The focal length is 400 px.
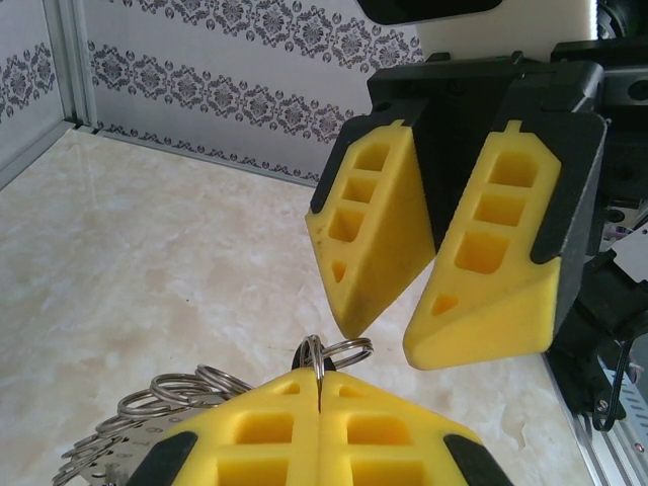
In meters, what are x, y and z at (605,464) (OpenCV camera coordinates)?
(0.306, 0.231, 0.418)

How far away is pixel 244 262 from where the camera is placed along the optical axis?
19.66 inches

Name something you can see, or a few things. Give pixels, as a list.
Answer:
- keyring (167, 397)

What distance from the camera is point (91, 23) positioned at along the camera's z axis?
23.42 inches

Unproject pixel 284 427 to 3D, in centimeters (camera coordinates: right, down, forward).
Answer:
(-0.6, 3.3, 7.2)

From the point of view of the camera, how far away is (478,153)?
13.6 cm

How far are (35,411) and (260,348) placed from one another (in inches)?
7.77

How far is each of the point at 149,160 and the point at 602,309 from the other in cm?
63.2

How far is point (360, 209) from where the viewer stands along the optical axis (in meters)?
0.118

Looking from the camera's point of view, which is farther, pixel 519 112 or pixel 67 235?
pixel 67 235

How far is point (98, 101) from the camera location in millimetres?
672

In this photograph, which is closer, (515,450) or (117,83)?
(515,450)

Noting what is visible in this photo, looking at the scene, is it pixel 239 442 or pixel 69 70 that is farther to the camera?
pixel 69 70

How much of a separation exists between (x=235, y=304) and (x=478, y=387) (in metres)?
0.291

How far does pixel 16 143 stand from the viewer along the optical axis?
0.558 metres

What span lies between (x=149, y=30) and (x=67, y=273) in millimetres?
398

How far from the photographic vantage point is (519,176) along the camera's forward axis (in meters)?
0.102

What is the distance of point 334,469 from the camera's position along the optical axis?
0.056m
